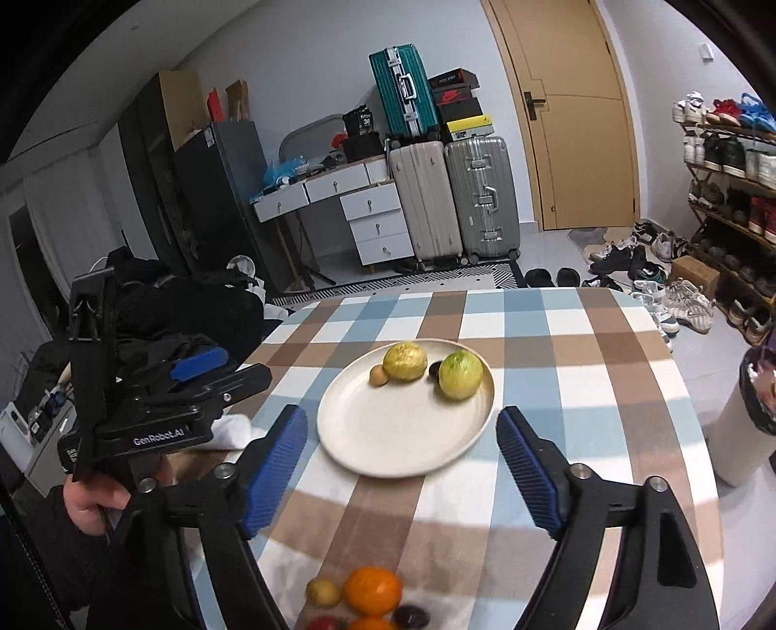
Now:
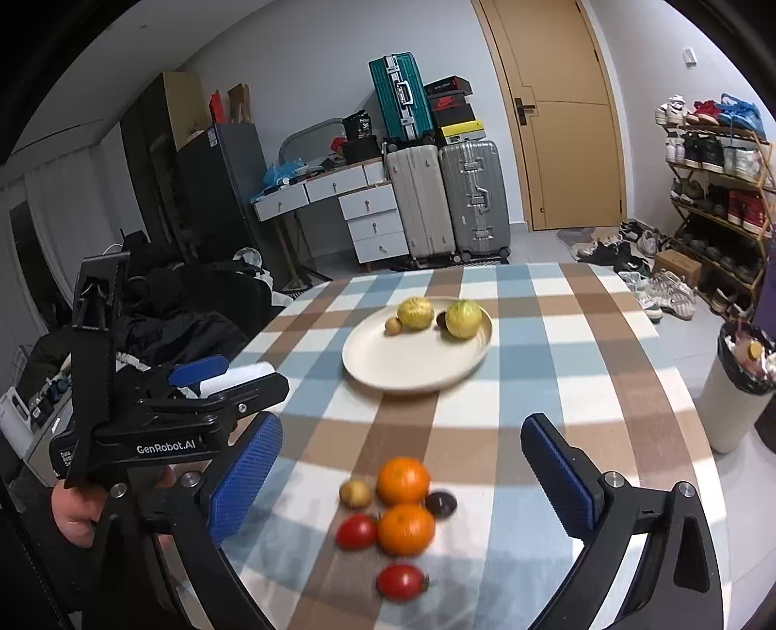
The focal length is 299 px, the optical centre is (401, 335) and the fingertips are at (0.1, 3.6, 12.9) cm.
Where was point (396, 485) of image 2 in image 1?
[363, 599]
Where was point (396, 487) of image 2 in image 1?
[362, 601]
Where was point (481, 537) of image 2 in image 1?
out of view
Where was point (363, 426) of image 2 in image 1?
[338, 508]
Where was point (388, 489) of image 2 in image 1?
[355, 600]
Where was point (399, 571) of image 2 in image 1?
out of view
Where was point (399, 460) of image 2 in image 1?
[368, 570]
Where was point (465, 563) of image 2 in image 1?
out of view
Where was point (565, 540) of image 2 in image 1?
out of view
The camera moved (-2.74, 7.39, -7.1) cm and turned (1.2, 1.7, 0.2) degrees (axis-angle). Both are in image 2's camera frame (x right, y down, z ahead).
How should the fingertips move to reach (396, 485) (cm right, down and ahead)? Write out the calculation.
Same point in image 1: (363, 599)
Lens distortion: too large to triangulate
Depth ≈ 21.3 cm
Right of the camera ≈ -0.4 cm
Down from the camera ≈ 11.8 cm
Offset = (right, down, depth) - fingertips = (-0.4, 11.8, 21.3) - (0.1, 3.6, 12.9) = (-0.5, 8.2, 8.4) cm
Would closing now pinch that exact spot? no
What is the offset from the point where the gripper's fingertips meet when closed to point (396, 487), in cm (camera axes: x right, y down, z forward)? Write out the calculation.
Same point in image 1: (362, 601)
Lens distortion: too large to triangulate
Depth ≈ 21.2 cm
Right of the camera ≈ -0.5 cm
Down from the camera ≈ 12.0 cm
Offset = (right, down, depth) - fingertips = (-0.5, 12.0, 21.2) - (0.1, 3.6, 12.9) = (-0.6, 8.4, 8.3) cm
Would closing now pinch that exact spot? no
